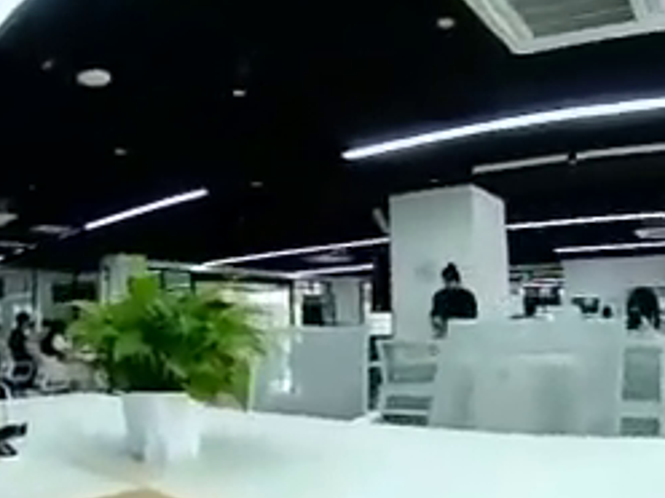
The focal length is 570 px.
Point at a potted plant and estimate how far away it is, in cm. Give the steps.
Pixel: (172, 349)
Edge pixels: (115, 390), (252, 323)
Apparent size = sqrt((252 - 115)^2 + (390 - 323)^2) = 153 px
True size ≈ 27.5 cm
Depth = focal length * true size / apparent size = 570 * 27.5 / 153 = 102.5 cm
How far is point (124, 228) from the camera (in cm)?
586.7
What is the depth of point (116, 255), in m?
5.881
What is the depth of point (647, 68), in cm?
302.2
